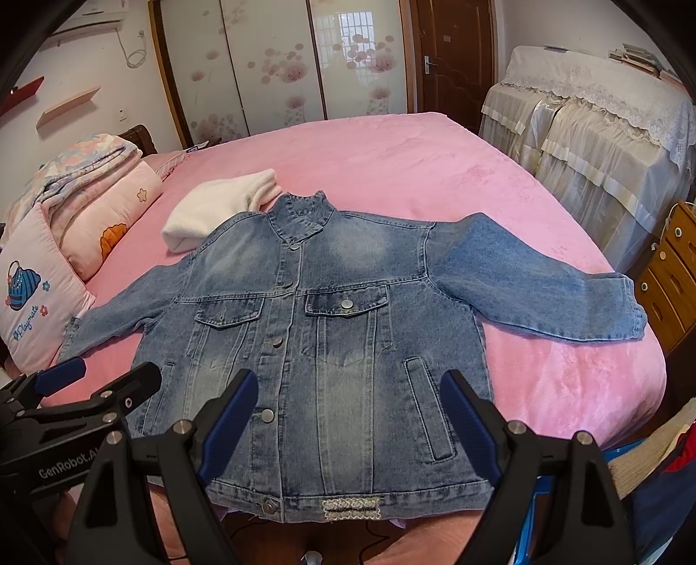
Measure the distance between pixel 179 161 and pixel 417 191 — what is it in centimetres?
158.2

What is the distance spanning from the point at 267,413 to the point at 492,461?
0.940 feet

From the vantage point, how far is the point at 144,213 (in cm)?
84.9

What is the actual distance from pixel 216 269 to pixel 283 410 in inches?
12.78

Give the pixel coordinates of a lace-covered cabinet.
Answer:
(600, 131)

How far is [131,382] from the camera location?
0.100 meters

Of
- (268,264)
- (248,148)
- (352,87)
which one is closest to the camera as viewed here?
(268,264)

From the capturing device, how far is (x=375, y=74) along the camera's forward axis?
1.592m

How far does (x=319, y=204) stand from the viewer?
56.2cm

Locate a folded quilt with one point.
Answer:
(78, 191)

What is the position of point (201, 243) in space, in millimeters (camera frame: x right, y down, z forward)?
(-341, -128, 543)

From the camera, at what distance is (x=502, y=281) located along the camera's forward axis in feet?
1.274

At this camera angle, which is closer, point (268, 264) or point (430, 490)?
point (430, 490)

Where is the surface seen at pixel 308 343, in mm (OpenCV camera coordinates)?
(-55, 60, 356)

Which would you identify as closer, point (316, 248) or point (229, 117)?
point (316, 248)

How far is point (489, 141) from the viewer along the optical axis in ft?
5.137

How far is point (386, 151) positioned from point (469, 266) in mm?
649

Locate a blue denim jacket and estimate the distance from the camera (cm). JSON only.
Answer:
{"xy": [331, 330], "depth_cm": 36.5}

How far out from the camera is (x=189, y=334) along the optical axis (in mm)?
386

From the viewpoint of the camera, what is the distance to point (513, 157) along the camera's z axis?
125.0 cm

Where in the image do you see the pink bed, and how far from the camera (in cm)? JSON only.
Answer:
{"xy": [392, 152], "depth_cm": 83.0}

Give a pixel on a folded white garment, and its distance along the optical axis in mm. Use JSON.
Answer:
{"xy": [218, 209], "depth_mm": 572}
